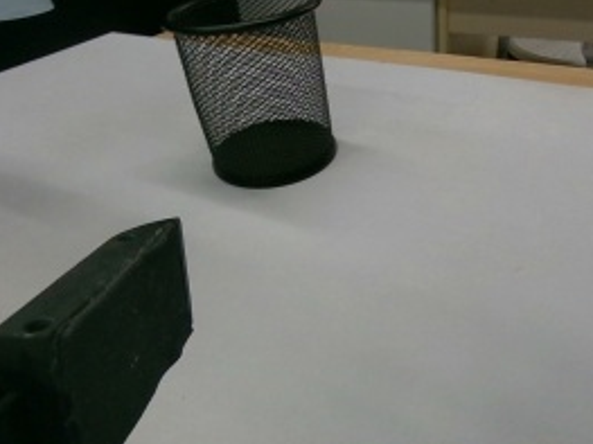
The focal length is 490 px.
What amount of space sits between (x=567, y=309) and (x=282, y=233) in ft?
0.469

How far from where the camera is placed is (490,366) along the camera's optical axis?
17.6 cm

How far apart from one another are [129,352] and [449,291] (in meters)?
0.163

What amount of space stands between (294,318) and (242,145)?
120mm

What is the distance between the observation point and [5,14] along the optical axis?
9.87 inches

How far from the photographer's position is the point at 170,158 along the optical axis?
35.5 cm

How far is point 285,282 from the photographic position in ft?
0.766

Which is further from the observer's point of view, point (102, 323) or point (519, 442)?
point (519, 442)

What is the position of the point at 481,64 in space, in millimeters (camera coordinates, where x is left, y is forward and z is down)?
(-185, 465, -158)

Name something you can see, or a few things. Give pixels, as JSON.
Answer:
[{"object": "mesh cup", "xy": [253, 82]}]

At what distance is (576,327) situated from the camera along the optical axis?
181 mm

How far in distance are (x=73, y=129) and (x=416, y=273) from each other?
1.072 ft

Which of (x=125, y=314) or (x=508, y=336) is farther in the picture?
(x=508, y=336)

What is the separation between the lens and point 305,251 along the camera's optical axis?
25.0 cm

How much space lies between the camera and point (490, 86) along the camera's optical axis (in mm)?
374

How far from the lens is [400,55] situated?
0.514 metres

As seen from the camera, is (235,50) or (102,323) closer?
(102,323)

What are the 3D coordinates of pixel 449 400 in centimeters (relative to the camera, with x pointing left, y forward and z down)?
(-5.4, 16.9, 6.3)
